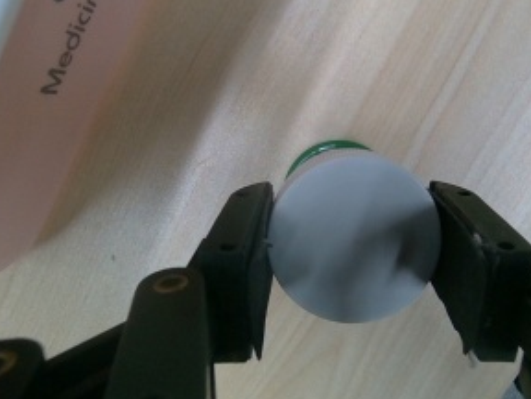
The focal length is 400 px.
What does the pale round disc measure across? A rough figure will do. around 37 millimeters
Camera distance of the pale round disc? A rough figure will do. around 87 millimeters
